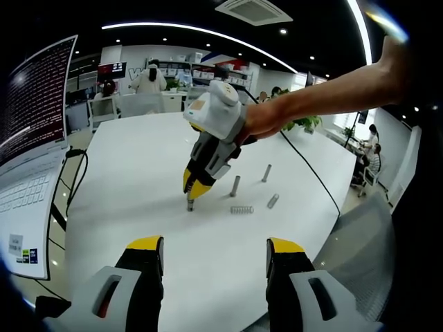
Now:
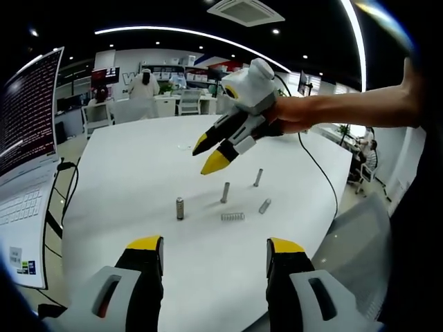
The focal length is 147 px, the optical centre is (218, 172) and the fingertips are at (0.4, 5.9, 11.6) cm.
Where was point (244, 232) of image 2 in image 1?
[251, 227]
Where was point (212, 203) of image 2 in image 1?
[221, 196]
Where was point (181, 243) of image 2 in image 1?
[189, 235]
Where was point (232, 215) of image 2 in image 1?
[241, 208]
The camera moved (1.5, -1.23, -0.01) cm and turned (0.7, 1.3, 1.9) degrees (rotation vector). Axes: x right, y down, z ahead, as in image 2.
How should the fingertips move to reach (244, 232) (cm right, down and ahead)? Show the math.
Same point in image 1: (251, 227)
Lens distortion: small
Corrected for the turn = (251, 227) rotated by (-0.7, -1.3, -1.9) degrees = (249, 228)
Disparity in x = 249 - 244 = 5 px, too small to triangulate
Estimated depth ~ 29.2 cm
Right of the camera ~ 5.7 cm
Down from the camera ~ 12.9 cm
From the fingertips = (right, down, depth) - fingertips = (5.7, 12.9, 29.2) - (0.4, 5.9, 11.6) = (5.3, 7.0, 17.6) cm
Between the fingers? no
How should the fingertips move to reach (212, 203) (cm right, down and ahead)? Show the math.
Same point in image 1: (221, 196)
Lens distortion: small
Corrected for the turn = (221, 196) rotated by (-0.7, -1.3, -1.9) degrees = (218, 198)
Disparity in x = 218 - 212 = 6 px, too small to triangulate
Estimated depth ~ 35.5 cm
Right of the camera ~ -1.3 cm
Down from the camera ~ 7.7 cm
From the fingertips = (right, down, depth) - fingertips = (-1.3, 7.7, 35.5) - (0.4, 5.9, 11.6) = (-1.7, 1.8, 23.9) cm
Between the fingers? no
